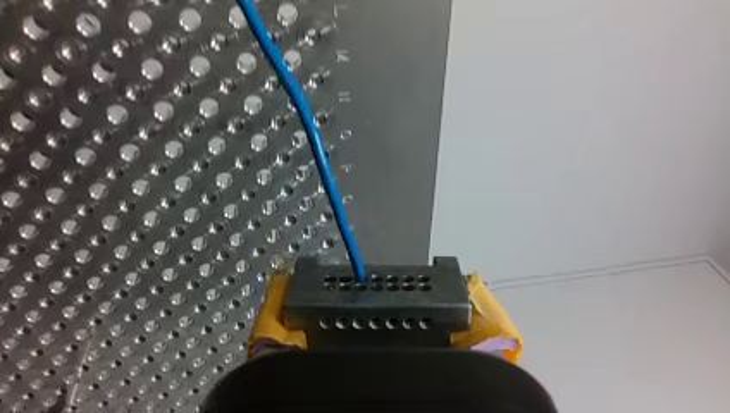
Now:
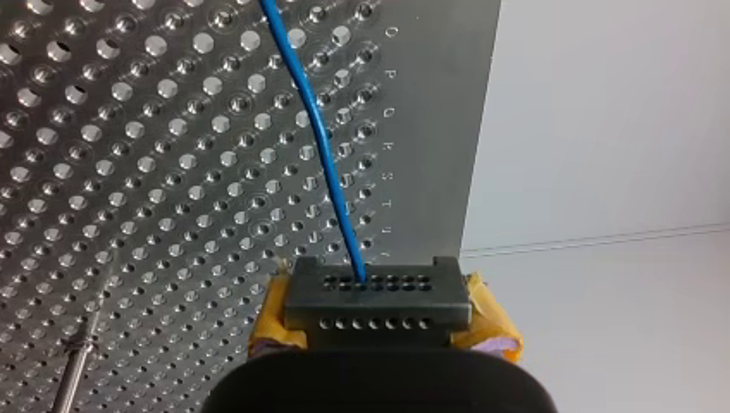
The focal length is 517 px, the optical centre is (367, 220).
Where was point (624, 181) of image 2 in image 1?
[598, 217]
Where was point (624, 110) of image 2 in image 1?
[594, 151]
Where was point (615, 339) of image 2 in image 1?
[596, 374]
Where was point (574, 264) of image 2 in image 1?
[554, 298]
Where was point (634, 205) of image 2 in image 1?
[610, 240]
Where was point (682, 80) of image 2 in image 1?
[648, 121]
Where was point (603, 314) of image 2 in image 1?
[584, 348]
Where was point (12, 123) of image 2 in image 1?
out of view
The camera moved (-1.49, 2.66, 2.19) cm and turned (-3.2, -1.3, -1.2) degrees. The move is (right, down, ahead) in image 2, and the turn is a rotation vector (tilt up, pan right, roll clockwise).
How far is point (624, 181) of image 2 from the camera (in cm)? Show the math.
Same point in image 1: (598, 217)
Lens distortion: small
Without the rotation = (598, 217) rotated by (3.2, 1.3, 1.2) degrees = (613, 193)
Parallax in y = 193 - 181 = 12 px
Pixels from centre = 193 - 220 = -27 px
Depth = (focal length * move down - pixels from centre * move ahead) / parallax = (517 * 2.66 - (-27) * 2.19) / 12 = (1375.22 - (-59.13)) / 12 = 1434.35 / 12 = 119.5 cm
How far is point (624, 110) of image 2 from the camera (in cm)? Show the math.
Same point in image 1: (594, 151)
Lens distortion: small
Without the rotation = (594, 151) rotated by (3.2, 1.3, 1.2) degrees = (612, 125)
Parallax in y = 125 - 110 = 15 px
Pixels from centre = 125 - 220 = -95 px
Depth = (focal length * move down - pixels from centre * move ahead) / parallax = (517 * 2.66 - (-95) * 2.19) / 15 = (1375.22 - (-208.05)) / 15 = 1583.27 / 15 = 105.6 cm
